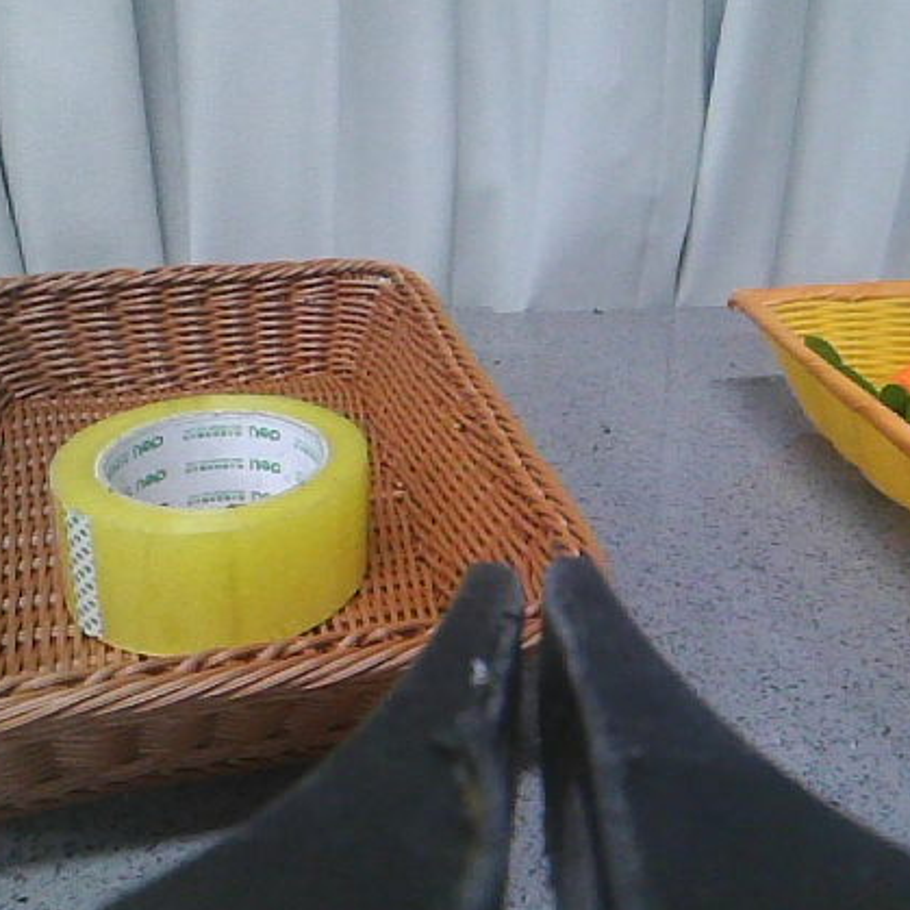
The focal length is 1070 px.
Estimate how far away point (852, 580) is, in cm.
45.9
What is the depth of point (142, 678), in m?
0.276
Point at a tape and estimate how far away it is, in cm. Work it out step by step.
Position in the image: (211, 513)
Opposite edges: (60, 542), (368, 500)
Span in the image = √((368 − 60)² + (542 − 500)²) = 311 px
Physical span ≈ 10.2 cm
Distance = focal length × physical span ÷ span in the image = 1070 × 10.2 ÷ 311 = 35.1 cm
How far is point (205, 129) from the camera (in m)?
0.643
